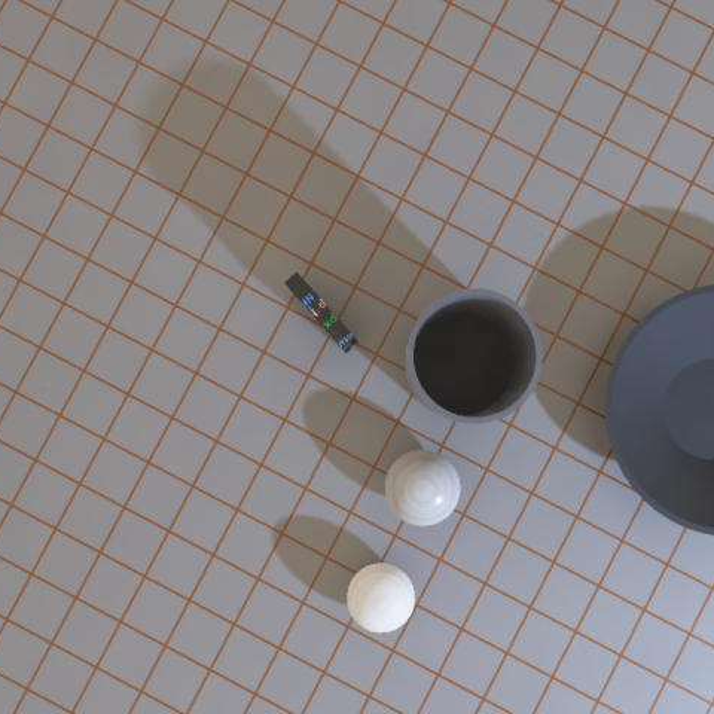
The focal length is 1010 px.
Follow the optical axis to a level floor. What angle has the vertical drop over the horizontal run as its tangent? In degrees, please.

87

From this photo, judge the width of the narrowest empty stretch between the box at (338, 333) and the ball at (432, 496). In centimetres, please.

7.6

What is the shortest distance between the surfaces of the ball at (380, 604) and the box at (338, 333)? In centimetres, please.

13.6

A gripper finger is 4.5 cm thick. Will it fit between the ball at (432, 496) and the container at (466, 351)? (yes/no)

no

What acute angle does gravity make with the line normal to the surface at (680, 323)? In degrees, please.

40

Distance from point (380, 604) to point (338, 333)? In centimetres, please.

16.8

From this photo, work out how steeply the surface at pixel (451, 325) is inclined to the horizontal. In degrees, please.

0

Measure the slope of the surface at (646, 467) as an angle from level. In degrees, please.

41

